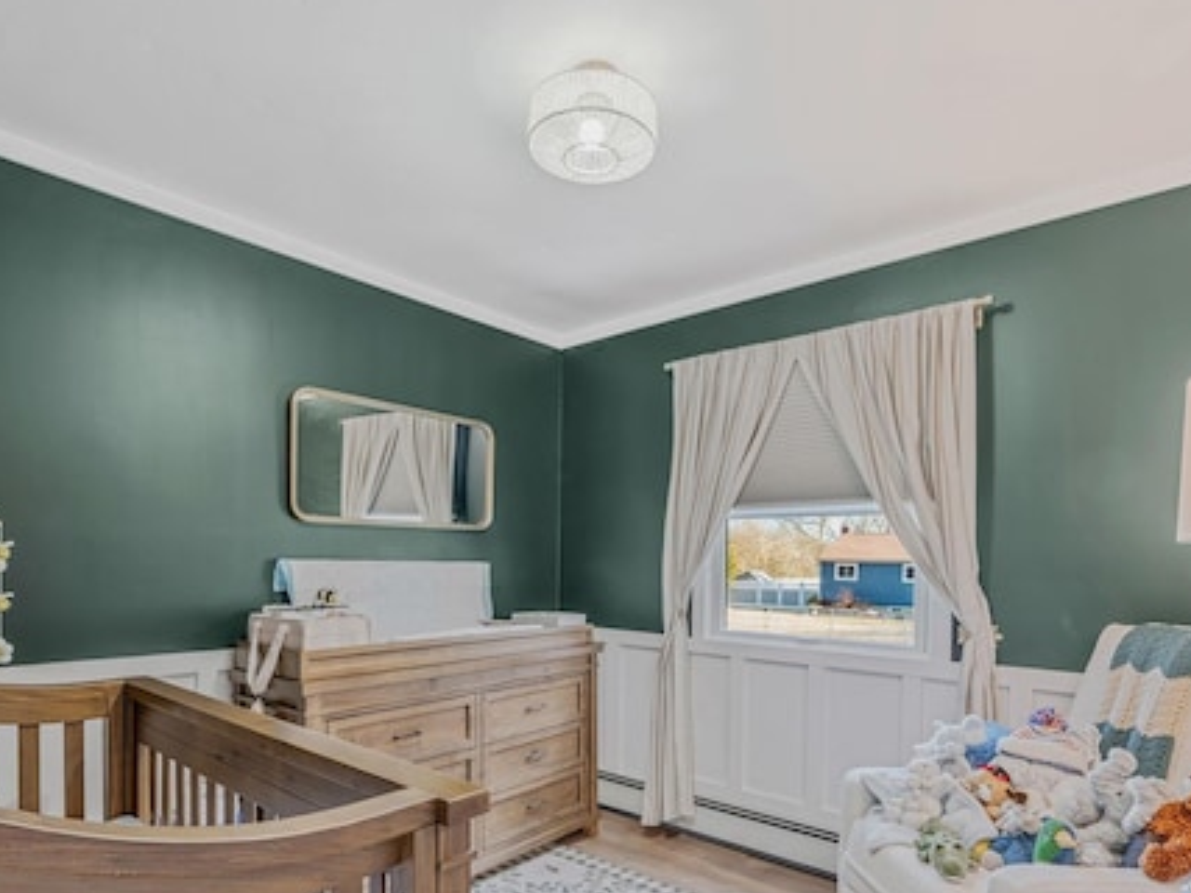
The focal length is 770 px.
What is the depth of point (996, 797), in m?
2.111
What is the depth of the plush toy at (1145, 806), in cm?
179.8
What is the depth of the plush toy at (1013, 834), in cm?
196.3
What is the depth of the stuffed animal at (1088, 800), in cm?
189.9
